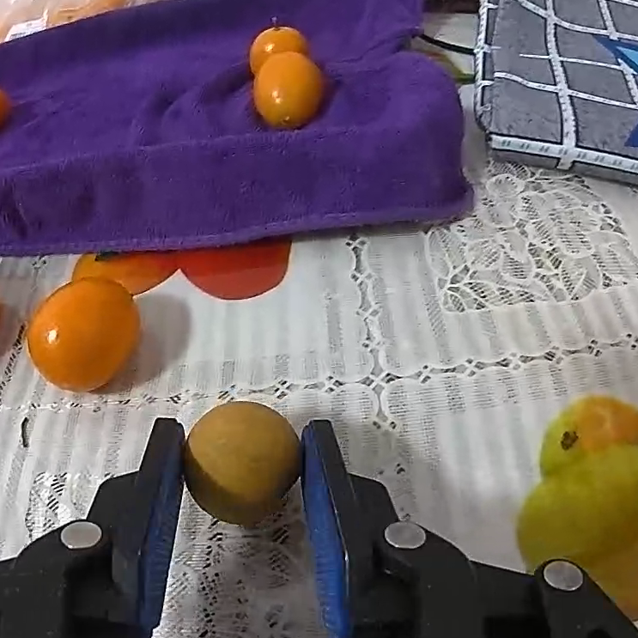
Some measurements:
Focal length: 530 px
Operator: Seen through the front of a slide of this image, which side holds the purple towel at (100, 183), left or right?
Robot: Left.
Operator: If the goal is to get the purple towel at (100, 183) farther from the photo's vertical midline, should I tap its left or right side?
Robot: Right.
